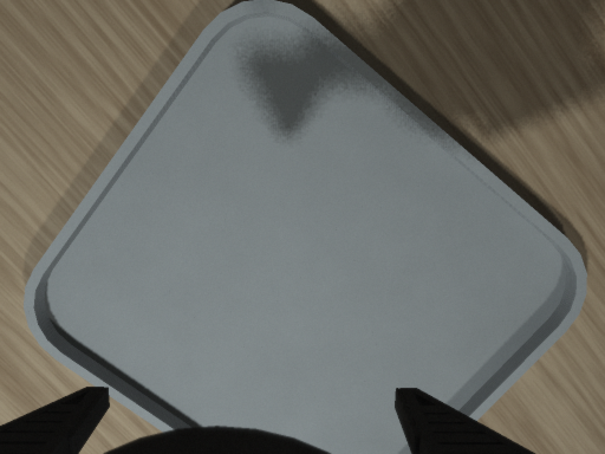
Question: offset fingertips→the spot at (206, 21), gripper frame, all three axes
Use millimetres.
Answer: left 32 millimetres, up 125 millimetres, forward 132 millimetres

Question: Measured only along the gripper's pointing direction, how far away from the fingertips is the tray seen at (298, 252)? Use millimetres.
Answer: about 129 millimetres

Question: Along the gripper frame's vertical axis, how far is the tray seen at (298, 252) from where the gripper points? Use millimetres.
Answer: up 7 millimetres

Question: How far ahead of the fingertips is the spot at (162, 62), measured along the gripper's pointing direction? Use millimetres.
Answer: about 132 millimetres

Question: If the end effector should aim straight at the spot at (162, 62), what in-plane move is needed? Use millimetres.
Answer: left 55 millimetres, up 106 millimetres

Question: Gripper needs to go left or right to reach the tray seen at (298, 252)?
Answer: right

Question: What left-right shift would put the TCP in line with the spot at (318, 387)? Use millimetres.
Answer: right 25 millimetres

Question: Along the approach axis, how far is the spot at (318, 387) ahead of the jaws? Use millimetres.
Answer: about 129 millimetres

